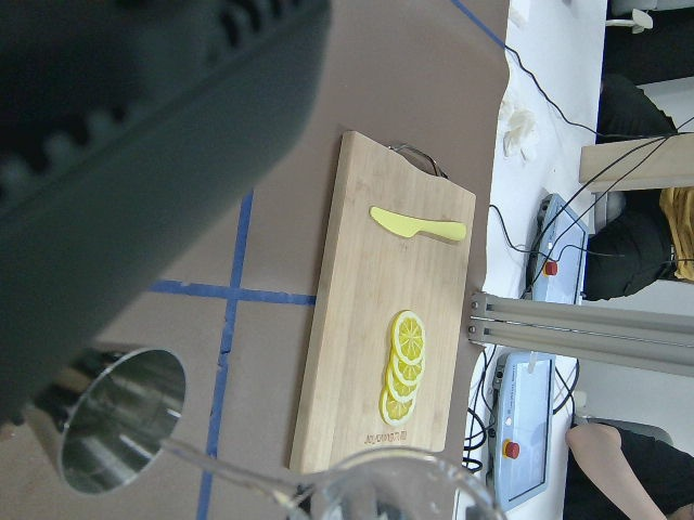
From the lens, the spot at pixel x=259, y=145 is about 7.9 centimeters away.
From the lens, the spot at pixel x=503, y=60 is about 73.0 centimeters away.
Judging by eye, the spot at pixel x=678, y=150 is 109.3 centimeters from the camera.
Seen from the camera, the spot at pixel x=669, y=277 lies at a depth of 151.6 centimeters.
The distance from the camera to the spot at pixel x=321, y=234 is 48.7 centimeters.
The distance from the spot at pixel x=669, y=277 to the spot at pixel x=574, y=49 is 78.3 centimeters.
